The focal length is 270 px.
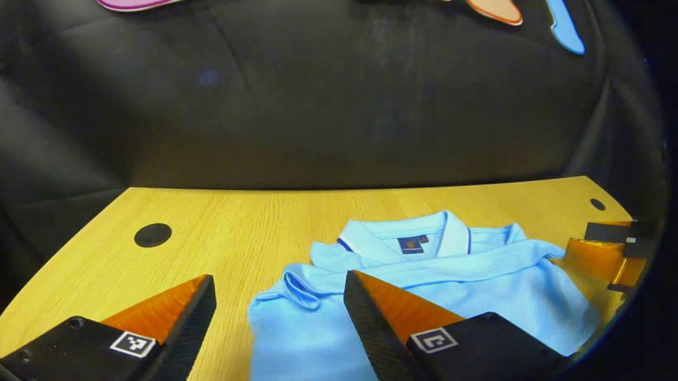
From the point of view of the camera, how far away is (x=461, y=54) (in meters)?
0.308

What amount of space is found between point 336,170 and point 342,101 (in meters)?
0.118

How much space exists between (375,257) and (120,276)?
0.903 ft

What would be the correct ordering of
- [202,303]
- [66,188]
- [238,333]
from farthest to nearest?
[66,188] → [238,333] → [202,303]

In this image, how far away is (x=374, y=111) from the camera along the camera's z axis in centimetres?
34.3

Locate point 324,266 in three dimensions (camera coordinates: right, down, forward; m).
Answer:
(-0.012, 0.088, 0.258)

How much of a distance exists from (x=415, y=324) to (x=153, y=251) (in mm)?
287

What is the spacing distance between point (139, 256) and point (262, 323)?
0.175 metres

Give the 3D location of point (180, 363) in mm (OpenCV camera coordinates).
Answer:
(-53, 78, 66)

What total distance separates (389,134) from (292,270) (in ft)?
0.814

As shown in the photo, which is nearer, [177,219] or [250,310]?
[250,310]

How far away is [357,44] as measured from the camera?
28.8 cm

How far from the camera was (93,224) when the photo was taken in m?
0.254

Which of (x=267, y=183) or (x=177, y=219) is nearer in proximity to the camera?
(x=177, y=219)

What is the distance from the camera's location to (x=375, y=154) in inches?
15.04

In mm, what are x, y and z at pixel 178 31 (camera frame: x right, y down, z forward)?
(-195, -238, 233)

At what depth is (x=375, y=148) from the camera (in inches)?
14.83

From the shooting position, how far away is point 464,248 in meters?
0.284

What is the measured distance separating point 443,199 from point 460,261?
0.159 meters

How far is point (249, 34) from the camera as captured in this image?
25.9 cm

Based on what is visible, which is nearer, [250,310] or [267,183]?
[250,310]

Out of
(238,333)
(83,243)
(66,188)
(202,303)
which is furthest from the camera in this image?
(66,188)

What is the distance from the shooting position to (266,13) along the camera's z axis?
246mm
